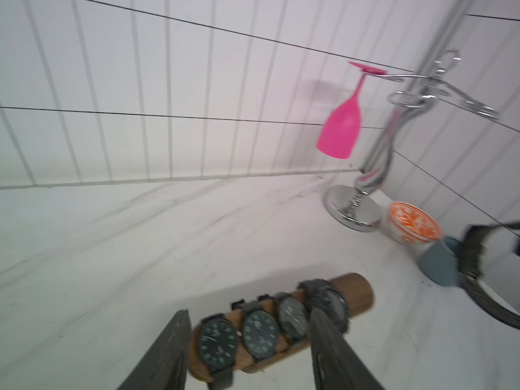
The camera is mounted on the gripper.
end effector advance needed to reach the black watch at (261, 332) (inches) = 3.0
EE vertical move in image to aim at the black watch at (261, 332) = down
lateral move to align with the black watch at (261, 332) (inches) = right by 0.7
